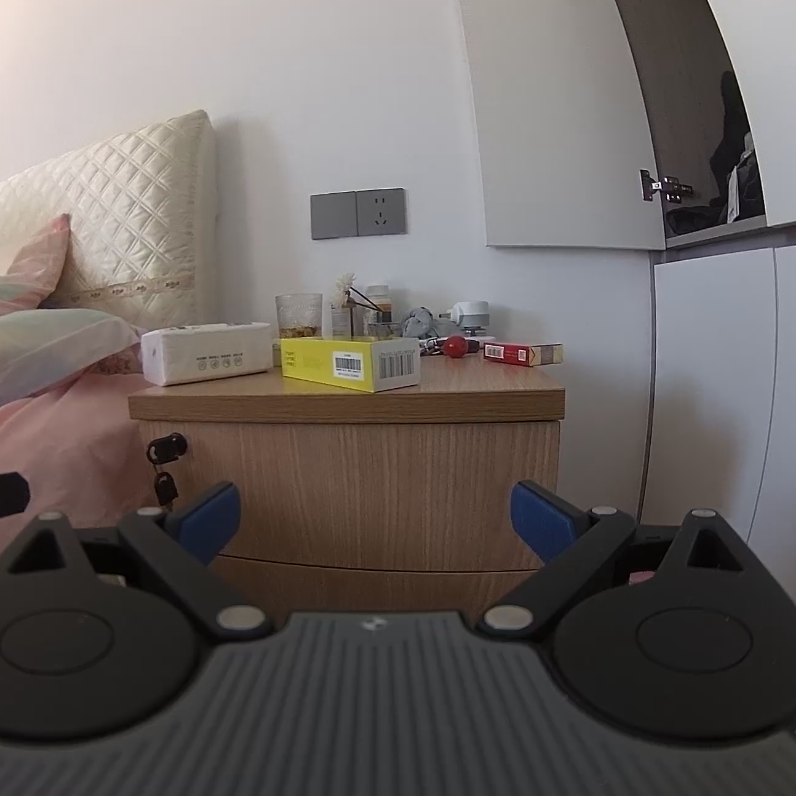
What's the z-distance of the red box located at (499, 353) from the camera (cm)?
The depth is 50.8cm.
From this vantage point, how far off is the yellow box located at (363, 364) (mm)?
It's about 364mm away.
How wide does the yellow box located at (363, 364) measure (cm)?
4.0cm
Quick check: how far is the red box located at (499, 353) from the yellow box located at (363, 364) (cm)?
They're about 20.9cm apart.
